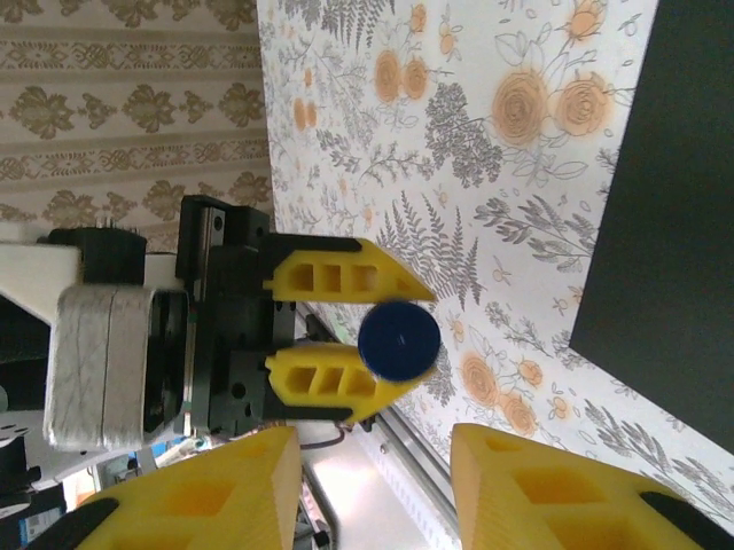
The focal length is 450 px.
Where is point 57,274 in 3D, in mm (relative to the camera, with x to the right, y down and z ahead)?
(-83, 0, 117)

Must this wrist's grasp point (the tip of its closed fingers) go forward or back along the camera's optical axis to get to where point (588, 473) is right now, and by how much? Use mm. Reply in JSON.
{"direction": "back", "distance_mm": 25}

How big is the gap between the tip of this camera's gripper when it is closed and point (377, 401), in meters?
0.077

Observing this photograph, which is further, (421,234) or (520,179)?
(421,234)

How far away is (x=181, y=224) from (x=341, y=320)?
400 mm

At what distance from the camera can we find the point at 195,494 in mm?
71

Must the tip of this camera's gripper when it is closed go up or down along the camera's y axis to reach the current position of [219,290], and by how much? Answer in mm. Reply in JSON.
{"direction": "up", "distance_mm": 30}

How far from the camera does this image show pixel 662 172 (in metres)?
0.189

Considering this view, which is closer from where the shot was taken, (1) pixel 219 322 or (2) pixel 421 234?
(1) pixel 219 322

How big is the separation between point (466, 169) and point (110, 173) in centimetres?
59.0

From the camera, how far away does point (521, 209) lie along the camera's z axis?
10.49 inches

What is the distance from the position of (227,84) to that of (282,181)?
0.620 feet

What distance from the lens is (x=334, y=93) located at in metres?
0.456

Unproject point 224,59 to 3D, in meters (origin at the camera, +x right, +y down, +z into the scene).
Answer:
(-0.225, -0.331, 0.683)

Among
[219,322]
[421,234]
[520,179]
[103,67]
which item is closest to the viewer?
[219,322]

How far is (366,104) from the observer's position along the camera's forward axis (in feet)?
1.316

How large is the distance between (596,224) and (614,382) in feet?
0.275

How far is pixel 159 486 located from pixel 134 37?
0.726m

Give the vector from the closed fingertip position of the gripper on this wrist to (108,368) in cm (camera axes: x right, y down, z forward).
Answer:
(-6.7, -1.2, 1.8)

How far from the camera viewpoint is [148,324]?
114 millimetres

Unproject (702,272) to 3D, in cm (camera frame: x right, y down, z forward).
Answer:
(13.7, -0.1, 18.3)

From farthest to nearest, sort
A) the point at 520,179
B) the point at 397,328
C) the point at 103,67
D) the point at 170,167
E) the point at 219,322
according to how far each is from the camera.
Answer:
the point at 170,167
the point at 103,67
the point at 520,179
the point at 219,322
the point at 397,328

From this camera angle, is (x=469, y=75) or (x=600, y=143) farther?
(x=469, y=75)

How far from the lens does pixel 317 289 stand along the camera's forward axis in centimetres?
17.1

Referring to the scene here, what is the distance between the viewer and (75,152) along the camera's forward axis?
2.089 feet

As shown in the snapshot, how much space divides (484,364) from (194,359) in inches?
8.68

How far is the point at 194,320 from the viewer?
6.80 inches
